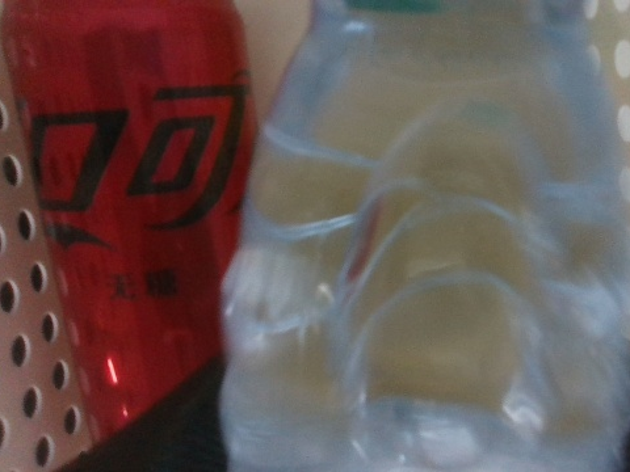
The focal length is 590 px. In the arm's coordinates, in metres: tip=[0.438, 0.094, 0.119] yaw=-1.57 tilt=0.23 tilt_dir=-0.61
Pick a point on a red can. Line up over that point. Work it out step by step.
Red can: pixel (122, 197)
Spot straight below the gripper: (399, 325)
Error right in the picture ≈ -0.073 m
Error up in the picture ≈ 0.035 m
Picture right, in the arm's axes = (cos(yaw), sin(yaw)) = (cos(-1.57), sin(-1.57)) = (0.001, -1.000)
Picture up, in the arm's axes = (-sin(yaw), cos(yaw)) = (1.000, 0.001)
Move = error right × picture right + error up × picture up = -0.073 × (0.001, -1.000) + 0.035 × (1.000, 0.001) = (0.035, 0.073) m
New position = tip + move = (0.438, 0.094) + (0.035, 0.073) = (0.473, 0.167) m
Distance to move = √(0.035² + 0.073²) = 0.081 m
Lined up before the move (within 0.02 m)? 0.081 ≥ 0.02, so no
